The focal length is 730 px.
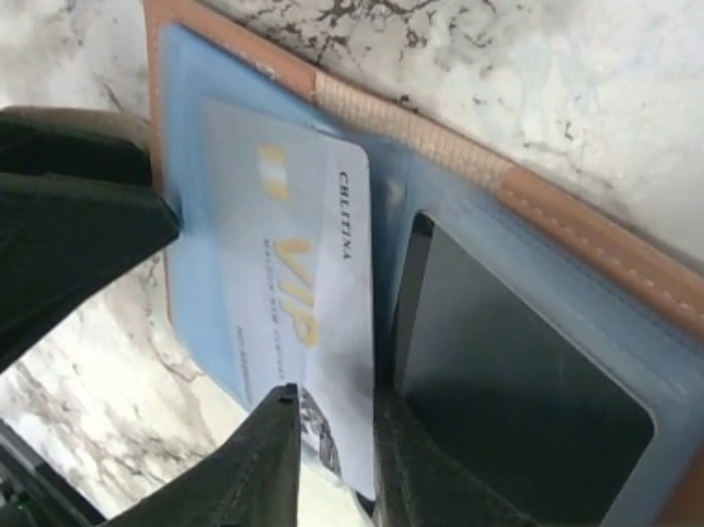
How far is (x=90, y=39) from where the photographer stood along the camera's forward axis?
0.214 meters

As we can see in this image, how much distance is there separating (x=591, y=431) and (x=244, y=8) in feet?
0.361

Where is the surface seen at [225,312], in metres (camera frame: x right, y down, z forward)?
(-0.032, 0.013, 0.187)

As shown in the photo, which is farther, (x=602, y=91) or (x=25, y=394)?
(x=25, y=394)

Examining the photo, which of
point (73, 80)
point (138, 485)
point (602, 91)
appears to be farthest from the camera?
point (138, 485)

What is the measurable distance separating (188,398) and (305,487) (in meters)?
0.063

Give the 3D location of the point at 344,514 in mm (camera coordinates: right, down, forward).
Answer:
(-2, 71, 202)

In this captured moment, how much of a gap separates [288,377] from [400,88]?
7.6 centimetres

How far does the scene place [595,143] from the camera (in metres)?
0.107

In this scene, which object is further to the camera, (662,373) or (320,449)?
(320,449)

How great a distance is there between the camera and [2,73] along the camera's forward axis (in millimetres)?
275

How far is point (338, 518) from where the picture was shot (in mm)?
206

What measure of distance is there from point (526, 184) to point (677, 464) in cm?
4.7

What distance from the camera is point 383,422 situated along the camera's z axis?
0.413ft

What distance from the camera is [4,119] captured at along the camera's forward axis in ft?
0.597

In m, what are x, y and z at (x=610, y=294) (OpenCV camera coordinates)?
(0.037, 0.004, 0.105)

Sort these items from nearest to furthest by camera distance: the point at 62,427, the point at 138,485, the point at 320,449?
the point at 320,449, the point at 138,485, the point at 62,427

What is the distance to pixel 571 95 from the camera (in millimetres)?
107

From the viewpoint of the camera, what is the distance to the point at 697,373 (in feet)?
0.306

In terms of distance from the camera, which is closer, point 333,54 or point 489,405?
point 489,405

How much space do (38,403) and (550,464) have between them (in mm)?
392

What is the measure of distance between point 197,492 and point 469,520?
0.034 m

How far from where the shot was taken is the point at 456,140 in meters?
0.124
